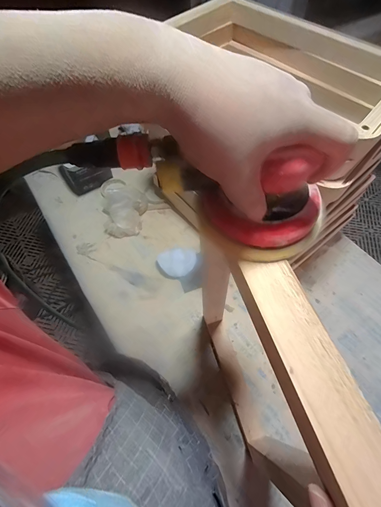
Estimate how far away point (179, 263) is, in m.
0.746
